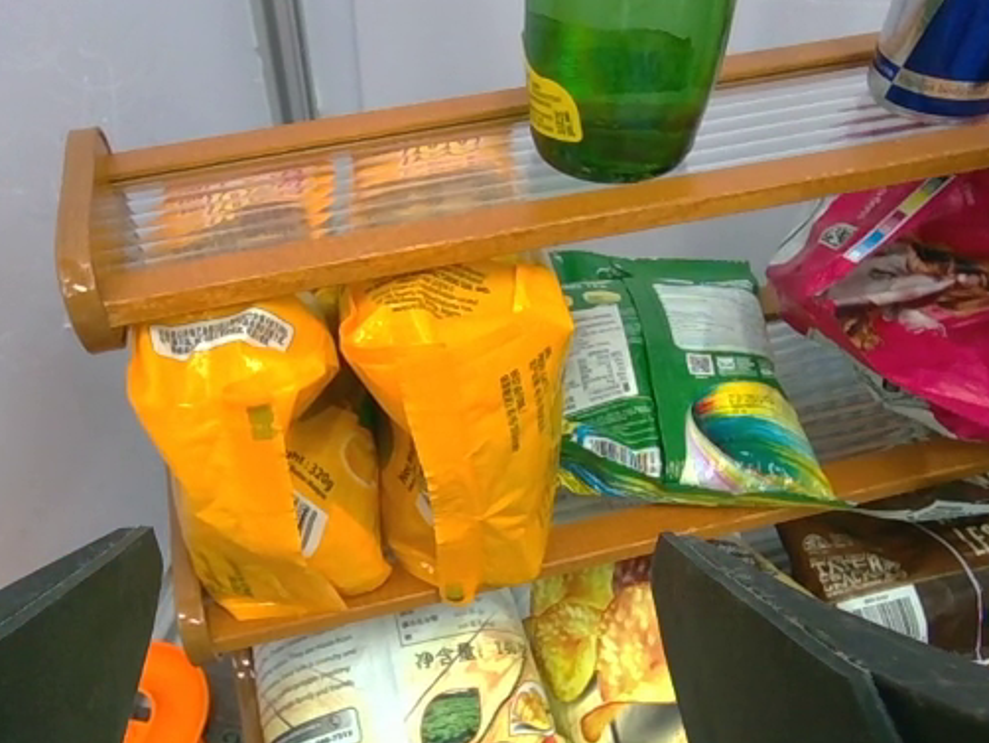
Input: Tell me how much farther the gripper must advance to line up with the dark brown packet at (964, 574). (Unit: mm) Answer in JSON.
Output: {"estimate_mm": 151}
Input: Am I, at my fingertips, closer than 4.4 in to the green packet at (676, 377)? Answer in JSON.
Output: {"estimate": false}
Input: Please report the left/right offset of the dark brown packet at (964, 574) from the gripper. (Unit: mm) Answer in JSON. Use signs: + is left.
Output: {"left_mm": -289}
